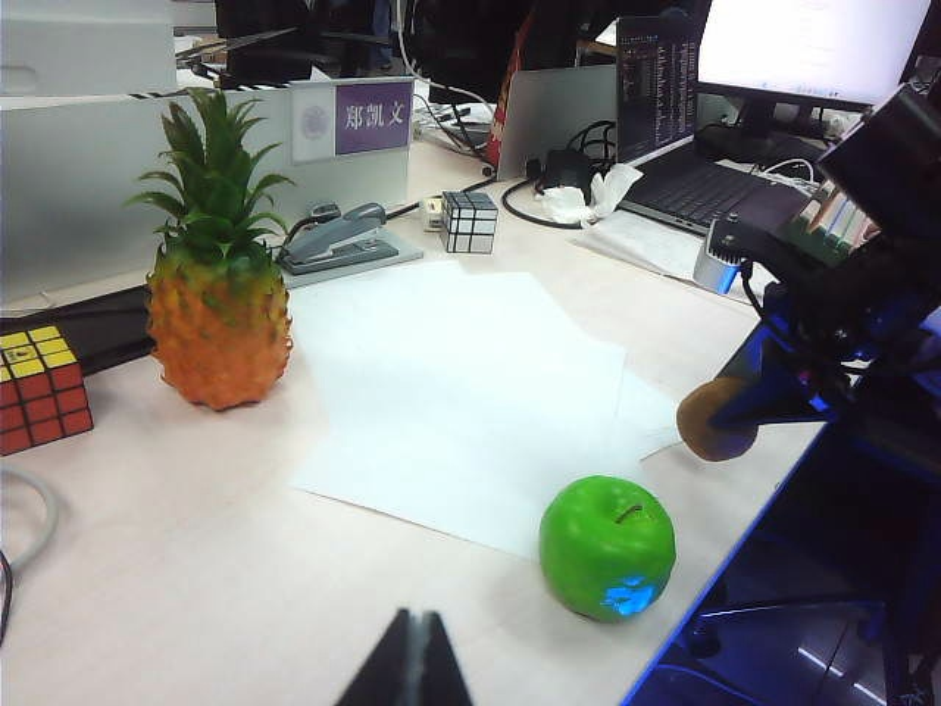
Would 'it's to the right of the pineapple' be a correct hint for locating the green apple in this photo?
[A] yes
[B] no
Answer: A
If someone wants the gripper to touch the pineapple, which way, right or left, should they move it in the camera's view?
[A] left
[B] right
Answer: A
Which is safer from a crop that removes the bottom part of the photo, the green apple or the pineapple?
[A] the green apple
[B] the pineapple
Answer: B
